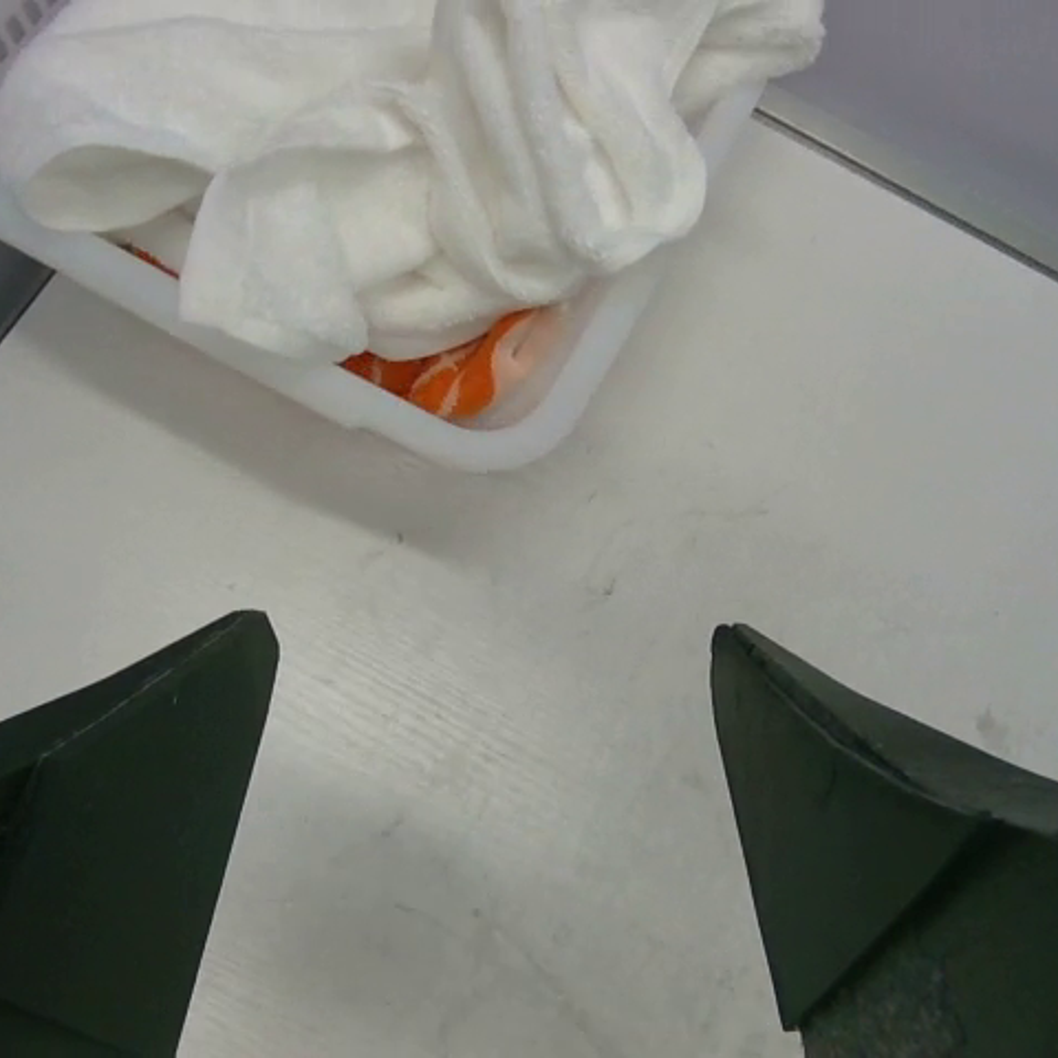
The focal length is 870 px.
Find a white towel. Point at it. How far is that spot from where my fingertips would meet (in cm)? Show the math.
Where the fingertips would meet: pixel (488, 639), depth ≈ 14.9 cm
White towel: pixel (406, 170), depth ≈ 30.6 cm
Forward = object depth − fingertip depth = 30.6 − 14.9 = 15.7 cm
Right of the fingertips ≈ -3.4 cm
Down from the fingertips ≈ -14.8 cm
Straight-line distance = √(forward² + right² + down²) = √(15.7² + (-3.4)² + (-14.8)²) = 21.8 cm
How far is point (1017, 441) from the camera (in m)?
0.452
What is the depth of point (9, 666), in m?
0.345
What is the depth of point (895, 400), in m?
0.447
